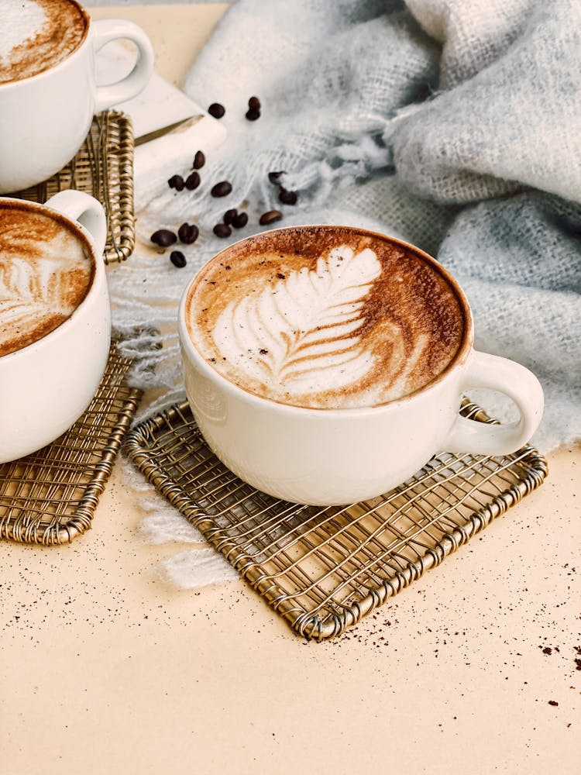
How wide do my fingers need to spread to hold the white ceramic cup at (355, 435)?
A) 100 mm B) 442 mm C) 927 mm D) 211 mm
A
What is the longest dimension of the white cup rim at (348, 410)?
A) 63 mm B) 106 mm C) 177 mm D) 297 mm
B
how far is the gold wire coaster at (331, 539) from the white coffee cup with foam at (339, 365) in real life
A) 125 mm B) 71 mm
B
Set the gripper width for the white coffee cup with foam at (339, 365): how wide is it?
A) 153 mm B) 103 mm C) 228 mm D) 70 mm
B
